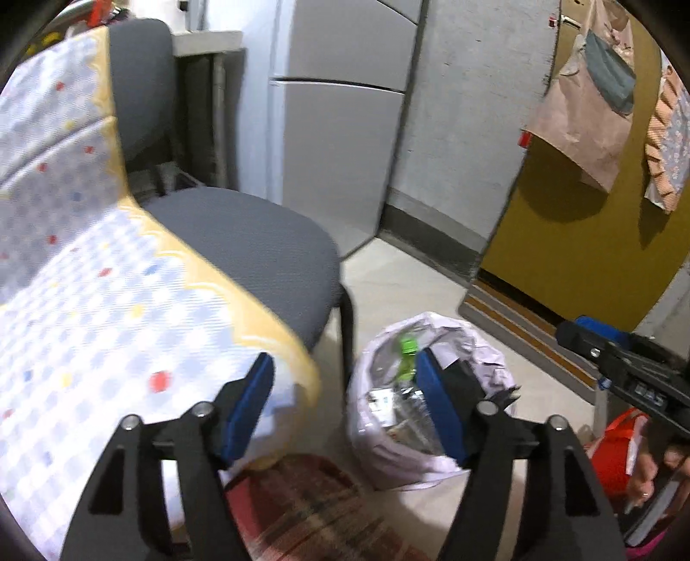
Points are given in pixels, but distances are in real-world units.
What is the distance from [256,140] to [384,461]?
2.147 ft

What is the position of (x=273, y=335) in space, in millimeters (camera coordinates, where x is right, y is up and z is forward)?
(-48, -30, 173)

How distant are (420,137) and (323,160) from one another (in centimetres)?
46.9

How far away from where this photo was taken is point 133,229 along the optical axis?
25.5 cm

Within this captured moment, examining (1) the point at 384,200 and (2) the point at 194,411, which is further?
(1) the point at 384,200

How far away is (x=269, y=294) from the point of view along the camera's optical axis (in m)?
0.195

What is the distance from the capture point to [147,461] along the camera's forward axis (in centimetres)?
4.9

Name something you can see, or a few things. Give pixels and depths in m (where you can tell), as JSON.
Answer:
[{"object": "mustard door", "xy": [581, 258]}, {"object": "grey chair", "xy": [258, 246], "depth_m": 0.233}, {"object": "checked cloth", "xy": [108, 302]}]

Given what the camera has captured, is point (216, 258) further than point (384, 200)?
No

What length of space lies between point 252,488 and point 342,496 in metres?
0.070

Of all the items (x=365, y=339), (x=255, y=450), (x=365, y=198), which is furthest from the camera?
(x=365, y=198)

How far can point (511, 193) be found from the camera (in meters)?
0.714

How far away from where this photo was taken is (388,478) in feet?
1.066

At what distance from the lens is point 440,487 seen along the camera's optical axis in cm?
46.2

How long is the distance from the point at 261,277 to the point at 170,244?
0.401 ft

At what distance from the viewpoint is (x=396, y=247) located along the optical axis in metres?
1.087

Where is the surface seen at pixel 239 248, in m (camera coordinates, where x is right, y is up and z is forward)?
(-0.096, 0.039, 0.229)

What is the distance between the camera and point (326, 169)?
2.041 feet
